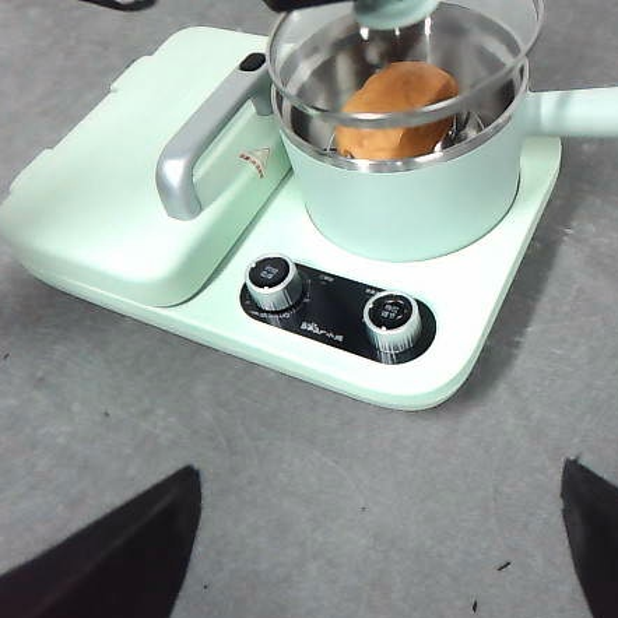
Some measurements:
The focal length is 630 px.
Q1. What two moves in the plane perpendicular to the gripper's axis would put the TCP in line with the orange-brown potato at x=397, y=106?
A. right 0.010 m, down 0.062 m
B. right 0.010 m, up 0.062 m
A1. B. right 0.010 m, up 0.062 m

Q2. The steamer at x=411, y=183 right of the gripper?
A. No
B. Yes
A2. B. Yes

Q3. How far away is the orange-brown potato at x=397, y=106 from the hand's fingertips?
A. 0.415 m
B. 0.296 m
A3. B. 0.296 m

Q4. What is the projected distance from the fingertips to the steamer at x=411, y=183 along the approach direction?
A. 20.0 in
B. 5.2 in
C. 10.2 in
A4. C. 10.2 in

